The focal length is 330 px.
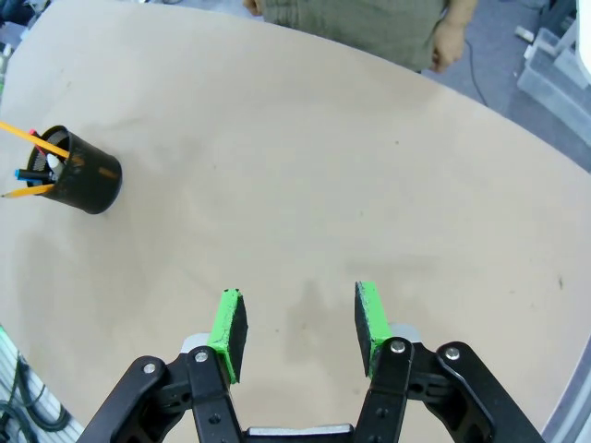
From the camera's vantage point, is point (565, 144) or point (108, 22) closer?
point (108, 22)

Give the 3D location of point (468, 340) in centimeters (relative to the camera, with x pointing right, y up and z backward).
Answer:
(16.9, -10.9, -28.8)

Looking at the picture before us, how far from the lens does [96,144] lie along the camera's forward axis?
0.394 meters

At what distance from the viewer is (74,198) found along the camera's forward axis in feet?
1.046

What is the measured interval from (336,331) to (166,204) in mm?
230

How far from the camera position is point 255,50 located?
0.380m

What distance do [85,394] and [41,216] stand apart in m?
0.261

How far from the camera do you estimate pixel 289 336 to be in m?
0.316

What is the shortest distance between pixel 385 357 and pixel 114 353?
1.191 feet

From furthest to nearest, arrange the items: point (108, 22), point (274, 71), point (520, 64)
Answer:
point (520, 64)
point (108, 22)
point (274, 71)

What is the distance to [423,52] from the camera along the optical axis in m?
0.469

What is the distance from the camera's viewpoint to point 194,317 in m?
0.332

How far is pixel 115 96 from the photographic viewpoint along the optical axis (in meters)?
0.405

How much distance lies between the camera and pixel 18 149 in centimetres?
43.0

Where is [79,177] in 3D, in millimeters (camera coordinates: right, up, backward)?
(-233, 55, -306)

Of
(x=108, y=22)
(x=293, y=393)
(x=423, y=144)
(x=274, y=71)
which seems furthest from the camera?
(x=108, y=22)

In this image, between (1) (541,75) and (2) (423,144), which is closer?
(2) (423,144)

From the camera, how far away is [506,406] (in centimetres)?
6.6

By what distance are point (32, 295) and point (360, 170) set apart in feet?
1.564

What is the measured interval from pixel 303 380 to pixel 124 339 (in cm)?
21.1

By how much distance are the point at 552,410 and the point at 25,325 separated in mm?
703

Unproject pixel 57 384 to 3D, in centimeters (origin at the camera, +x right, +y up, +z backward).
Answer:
(-33.2, -21.6, -34.4)
